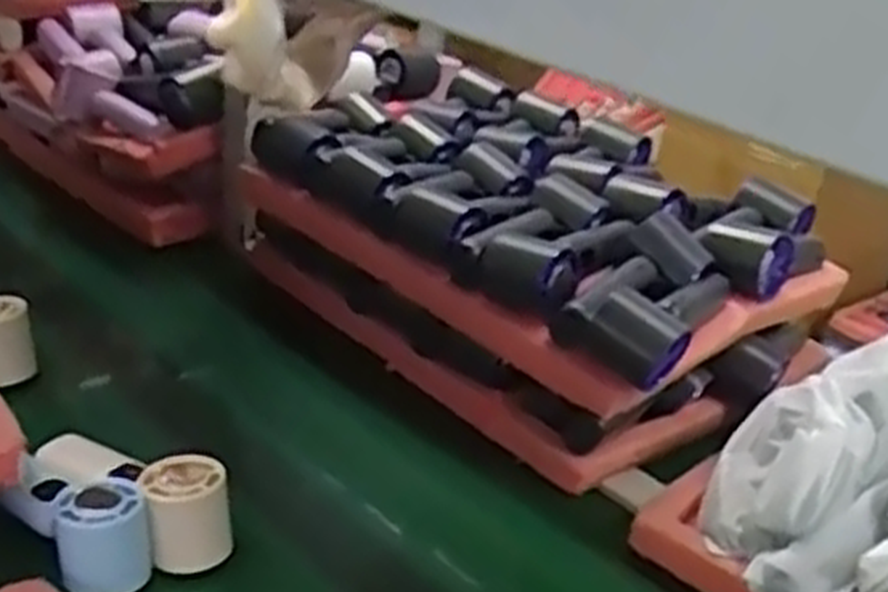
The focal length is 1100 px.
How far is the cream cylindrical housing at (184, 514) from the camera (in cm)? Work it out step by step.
Edges: (184, 453), (184, 575)
Real size ≈ 7.6 cm
Apparent size = 575 − 453 = 122 px
Depth = focal length × real size ÷ apparent size = 1100 × 7.6 ÷ 122 = 68.5 cm
